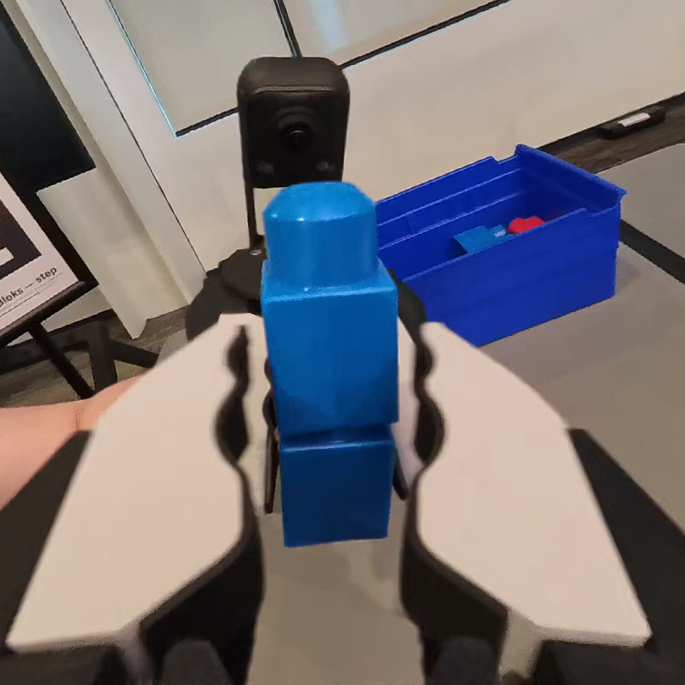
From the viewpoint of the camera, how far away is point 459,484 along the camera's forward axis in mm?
82

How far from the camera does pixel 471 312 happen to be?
0.48 meters

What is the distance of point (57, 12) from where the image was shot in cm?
231.7

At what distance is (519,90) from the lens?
2.75 metres

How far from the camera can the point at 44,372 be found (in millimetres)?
2767

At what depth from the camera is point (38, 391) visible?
263.4 cm

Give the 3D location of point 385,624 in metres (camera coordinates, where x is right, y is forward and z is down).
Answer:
(0.027, 0.321, 0.171)

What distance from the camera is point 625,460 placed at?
35.6 centimetres

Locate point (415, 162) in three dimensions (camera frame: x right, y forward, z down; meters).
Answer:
(0.390, 2.870, -0.941)

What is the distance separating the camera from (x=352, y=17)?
259.6 centimetres

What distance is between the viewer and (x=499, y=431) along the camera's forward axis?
3.64 inches

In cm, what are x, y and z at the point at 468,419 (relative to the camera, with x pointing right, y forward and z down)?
(2.2, 9.6, 1.4)

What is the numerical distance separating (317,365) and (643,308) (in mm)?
443
